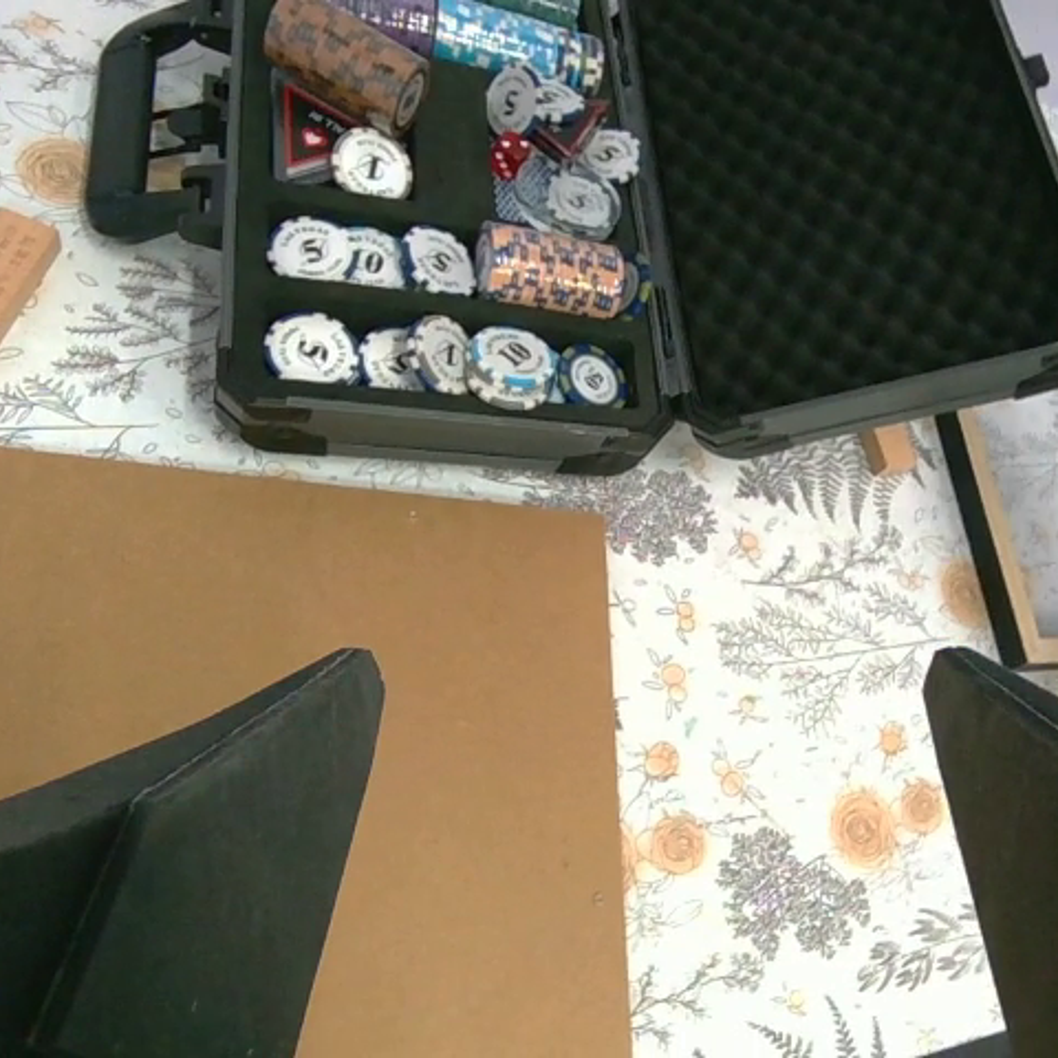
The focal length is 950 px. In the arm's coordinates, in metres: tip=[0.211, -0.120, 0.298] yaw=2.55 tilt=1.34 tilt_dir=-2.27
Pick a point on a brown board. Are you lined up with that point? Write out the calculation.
Brown board: pixel (16, 607)
Going straight down, the gripper lands at: (376, 858)
Gap right in the image ≈ -0.149 m
Gap up in the image ≈ 0.085 m
Image right, in the arm's axes = (cos(yaw), sin(yaw)) = (cos(2.55), sin(2.55)) = (-0.830, 0.558)
Image up, in the arm's axes = (-sin(yaw), cos(yaw)) = (-0.558, -0.830)
Move = gap right * image right + gap up * image up = -0.149 * (-0.830, 0.558) + 0.085 * (-0.558, -0.830) = (0.076, -0.154) m
New position = tip + move = (0.211, -0.120) + (0.076, -0.154) = (0.287, -0.274) m
Length of the move = sqrt(0.076^2 + (-0.154)^2) = 0.172 m
Lined up (within 0.02 m)? 0.172 >= 0.02, so no
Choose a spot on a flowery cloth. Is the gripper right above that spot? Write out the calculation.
Flowery cloth: pixel (794, 589)
Going straight down, the gripper lands at: (376, 858)
Gap right in the image ≈ 0.207 m
Gap up in the image ≈ 0.155 m
Image right, in the arm's axes = (cos(yaw), sin(yaw)) = (cos(2.55), sin(2.55)) = (-0.830, 0.558)
Image up, in the arm's axes = (-sin(yaw), cos(yaw)) = (-0.558, -0.830)
Move = gap right * image right + gap up * image up = 0.207 * (-0.830, 0.558) + 0.155 * (-0.558, -0.830) = (-0.258, -0.013) m
New position = tip + move = (0.211, -0.120) + (-0.258, -0.013) = (-0.047, -0.133) m
Length of the move = sqrt((-0.258)^2 + (-0.013)^2) = 0.258 m
Lined up (within 0.02 m)? 0.258 >= 0.02, so no
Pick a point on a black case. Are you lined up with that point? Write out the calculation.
Black case: pixel (858, 241)
Going straight down, the gripper lands at: (376, 858)
Gap right in the image ≈ 0.186 m
Gap up in the image ≈ 0.303 m
Image right, in the arm's axes = (cos(yaw), sin(yaw)) = (cos(2.55), sin(2.55)) = (-0.830, 0.558)
Image up, in the arm's axes = (-sin(yaw), cos(yaw)) = (-0.558, -0.830)
Move = gap right * image right + gap up * image up = 0.186 * (-0.830, 0.558) + 0.303 * (-0.558, -0.830) = (-0.323, -0.148) m
New position = tip + move = (0.211, -0.120) + (-0.323, -0.148) = (-0.112, -0.268) m
Length of the move = sqrt((-0.323)^2 + (-0.148)^2) = 0.355 m
Lined up (within 0.02 m)? 0.355 >= 0.02, so no
